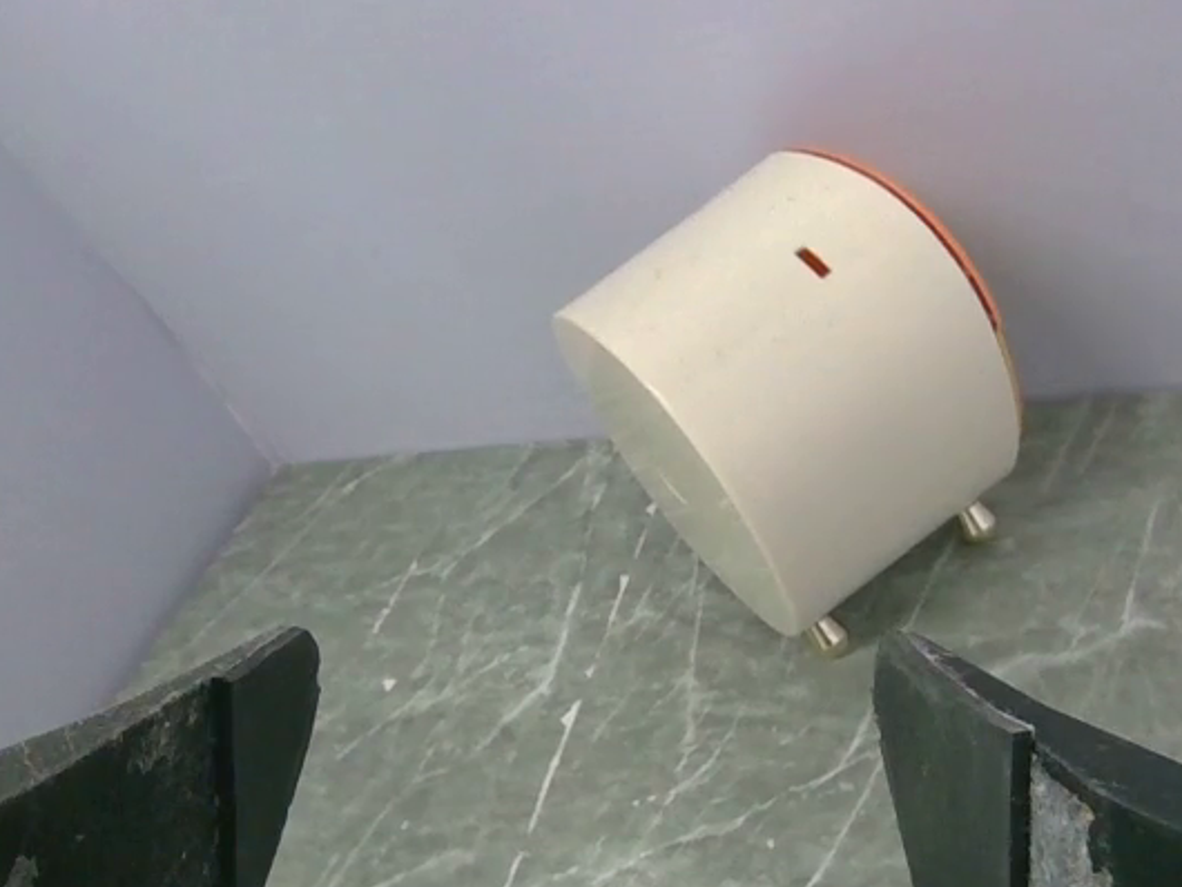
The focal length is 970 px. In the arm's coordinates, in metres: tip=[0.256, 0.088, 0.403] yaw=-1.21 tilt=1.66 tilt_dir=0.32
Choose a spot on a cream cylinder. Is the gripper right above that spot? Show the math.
Cream cylinder: pixel (806, 377)
Going straight down, the gripper lands: below the image
Gap right in the image ≈ 0.025 m
Gap up in the image ≈ 0.304 m
Image right, in the arm's axes = (cos(yaw), sin(yaw)) = (cos(-1.21), sin(-1.21)) = (0.353, -0.936)
Image up, in the arm's axes = (-sin(yaw), cos(yaw)) = (0.936, 0.353)
Move = gap right × image right + gap up × image up = 0.025 × (0.353, -0.936) + 0.304 × (0.936, 0.353) = (0.293, 0.084) m
New position = tip + move = (0.256, 0.088) + (0.293, 0.084) = (0.549, 0.172) m
Distance to move = √(0.293² + 0.084²) = 0.305 m
Lined up (within 0.02 m)? 0.305 ≥ 0.02, so no
